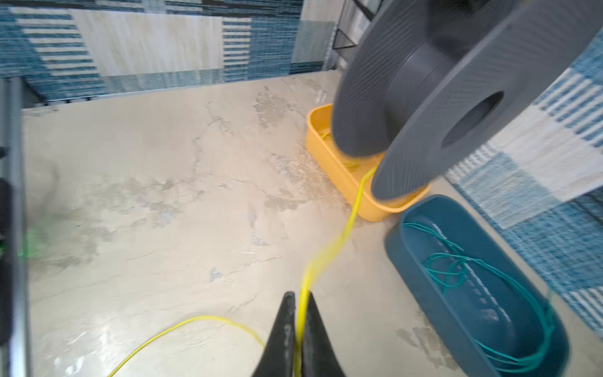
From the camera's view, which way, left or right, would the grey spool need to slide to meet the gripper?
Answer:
Left
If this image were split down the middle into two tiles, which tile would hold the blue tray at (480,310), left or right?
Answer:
Right
